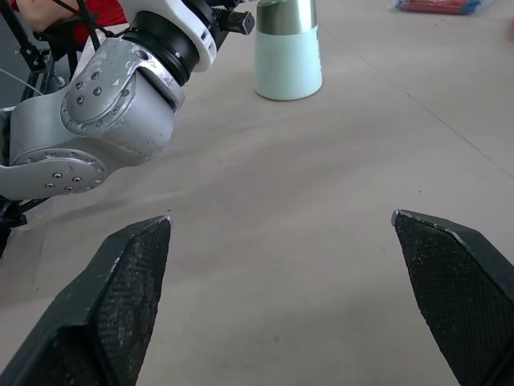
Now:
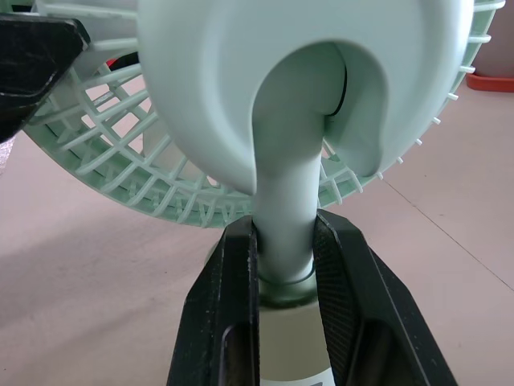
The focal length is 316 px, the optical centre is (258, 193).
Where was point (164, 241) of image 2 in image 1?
[219, 130]
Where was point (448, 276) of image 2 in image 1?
[460, 168]
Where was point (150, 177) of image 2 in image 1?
out of view
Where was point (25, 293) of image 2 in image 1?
hidden
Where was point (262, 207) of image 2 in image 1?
out of view
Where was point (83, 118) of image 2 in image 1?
out of view
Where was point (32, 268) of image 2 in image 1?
hidden
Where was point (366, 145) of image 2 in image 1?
out of view
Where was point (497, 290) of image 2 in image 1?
[500, 180]
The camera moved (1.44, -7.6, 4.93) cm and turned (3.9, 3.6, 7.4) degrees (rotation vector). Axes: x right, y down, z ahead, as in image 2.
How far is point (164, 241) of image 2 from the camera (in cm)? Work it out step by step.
Match in image 1: (219, 130)
Lens distortion: small
Corrected for the turn = (219, 130) rotated by (-3.9, -3.6, -7.4) degrees = (193, 158)
Disparity in y = 158 - 241 = -83 px
Pixels from centre = 158 - 193 = -35 px
Depth = (focal length × move down - pixels from centre × move ahead) / disparity = (316 × (-7.6) - (-35) × 4.93) / (-83) = (-2401.6 - (-172.55)) / (-83) = -2229.05 / (-83) = 26.9 cm
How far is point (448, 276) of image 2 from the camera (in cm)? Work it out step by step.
Match in image 1: (460, 168)
Lens distortion: small
Corrected for the turn = (460, 168) rotated by (-3.9, -3.6, -7.4) degrees = (429, 167)
Disparity in y = 167 - 276 = -109 px
Pixels from centre = 167 - 193 = -26 px
Depth = (focal length × move down - pixels from centre × move ahead) / disparity = (316 × (-7.6) - (-26) × 4.93) / (-109) = (-2401.6 - (-128.18)) / (-109) = -2273.42 / (-109) = 20.9 cm
